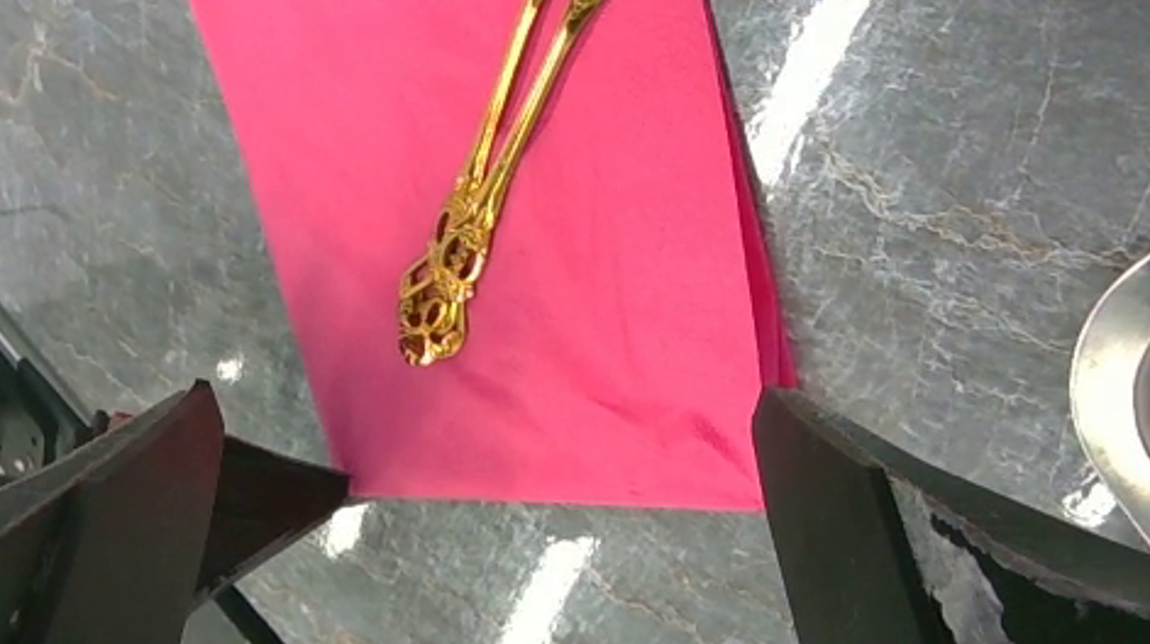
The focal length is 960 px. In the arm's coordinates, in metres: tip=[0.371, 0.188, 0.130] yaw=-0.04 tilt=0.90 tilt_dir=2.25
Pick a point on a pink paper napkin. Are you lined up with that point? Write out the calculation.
Pink paper napkin: at (614, 364)
Where the gripper would land if it went straight down: (788, 279)
Gap right in the picture ≈ -0.048 m
Gap up in the picture ≈ -0.031 m
Picture right, in the arm's axes = (cos(yaw), sin(yaw)) = (cos(-0.04), sin(-0.04)) = (0.999, -0.040)
Picture up, in the arm's axes = (-sin(yaw), cos(yaw)) = (0.040, 0.999)
Move = gap right * picture right + gap up * picture up = -0.048 * (0.999, -0.040) + (-0.031) * (0.040, 0.999) = (-0.049, -0.029) m
Goal = tip + move = (0.371, 0.188) + (-0.049, -0.029) = (0.322, 0.159) m
Length of the move = sqrt((-0.049)^2 + (-0.029)^2) = 0.057 m
Lined up (within 0.02 m)? 0.057 >= 0.02, so no
